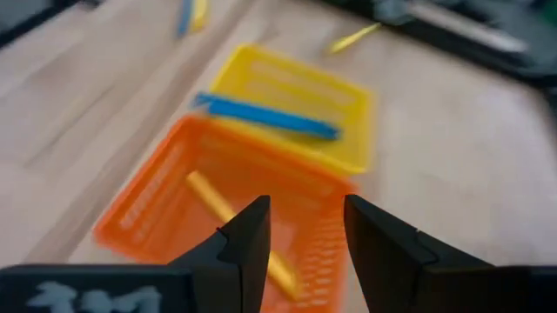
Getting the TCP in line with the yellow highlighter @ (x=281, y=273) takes 1 cm left and 11 cm down.
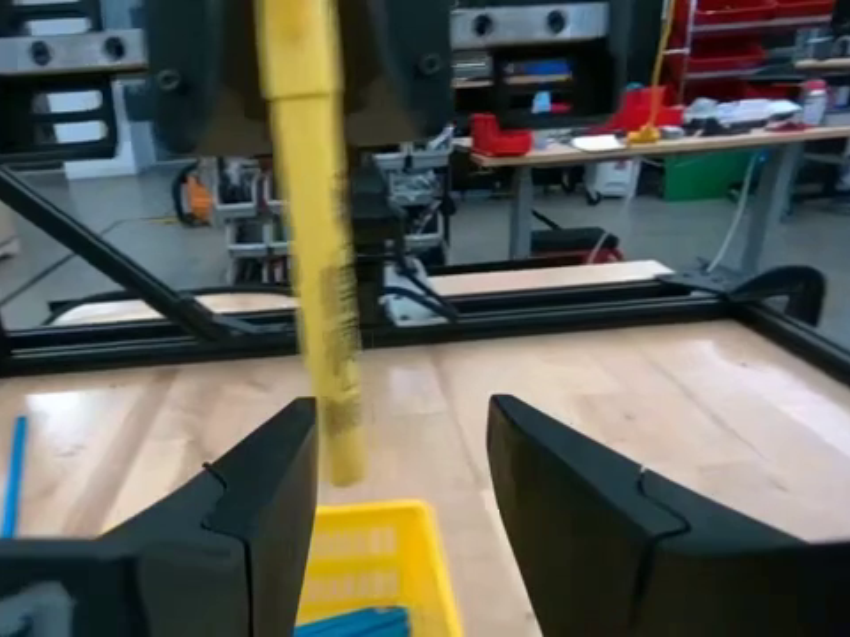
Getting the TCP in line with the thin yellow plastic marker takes 2 cm left and 7 cm up.
